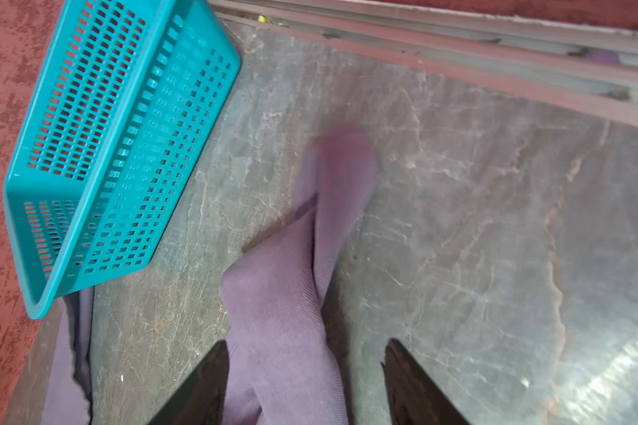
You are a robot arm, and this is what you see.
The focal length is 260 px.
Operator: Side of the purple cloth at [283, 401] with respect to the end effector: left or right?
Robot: Left.
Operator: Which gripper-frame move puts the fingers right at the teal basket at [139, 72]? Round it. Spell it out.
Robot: Thirteen centimetres left, then nine centimetres up, then sixteen centimetres forward.
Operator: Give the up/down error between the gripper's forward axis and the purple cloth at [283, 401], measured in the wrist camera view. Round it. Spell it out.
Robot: Ten centimetres down.
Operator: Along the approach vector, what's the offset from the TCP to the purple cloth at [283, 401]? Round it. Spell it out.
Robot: Four centimetres.
